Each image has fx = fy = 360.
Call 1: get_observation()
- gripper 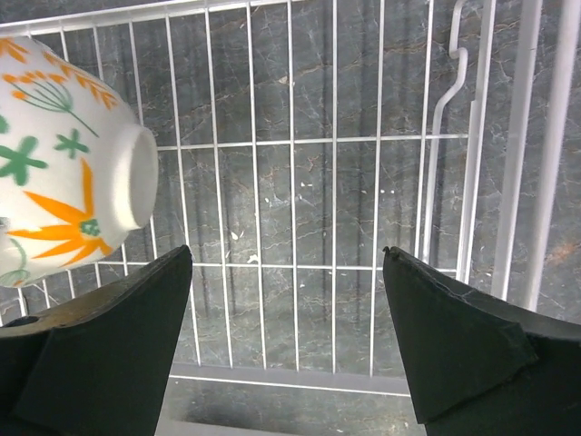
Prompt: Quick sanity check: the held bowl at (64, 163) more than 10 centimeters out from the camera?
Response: yes

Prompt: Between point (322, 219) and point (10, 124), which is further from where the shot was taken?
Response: point (322, 219)

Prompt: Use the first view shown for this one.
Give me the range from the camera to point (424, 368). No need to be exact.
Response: About 11 centimeters from the camera.

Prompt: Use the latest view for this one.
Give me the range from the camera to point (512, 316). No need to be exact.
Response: Close to 8 centimeters.

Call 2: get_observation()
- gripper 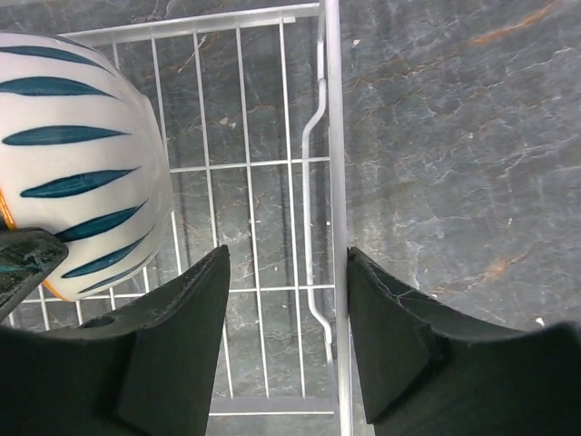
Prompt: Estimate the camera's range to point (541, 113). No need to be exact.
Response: 25 centimeters or so.

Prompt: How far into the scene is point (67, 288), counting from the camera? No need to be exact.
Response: 13 centimeters or so.

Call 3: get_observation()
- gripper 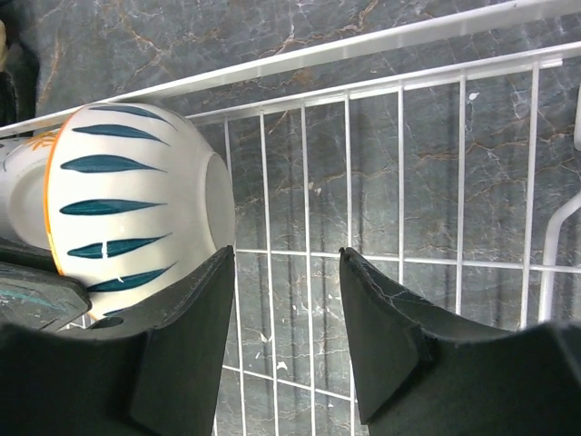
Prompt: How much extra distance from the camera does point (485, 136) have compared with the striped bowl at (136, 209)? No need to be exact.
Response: My estimate is 6 centimeters.

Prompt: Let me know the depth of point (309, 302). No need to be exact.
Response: Somewhere near 26 centimeters.

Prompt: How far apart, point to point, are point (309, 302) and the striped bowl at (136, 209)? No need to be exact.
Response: Roughly 16 centimeters.

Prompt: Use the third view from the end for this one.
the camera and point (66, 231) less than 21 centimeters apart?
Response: yes

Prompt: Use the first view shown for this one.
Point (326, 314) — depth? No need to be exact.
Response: Estimated at 30 centimeters.

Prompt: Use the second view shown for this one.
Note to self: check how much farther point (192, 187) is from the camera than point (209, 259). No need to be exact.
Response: Point (192, 187) sits 15 centimeters further back.

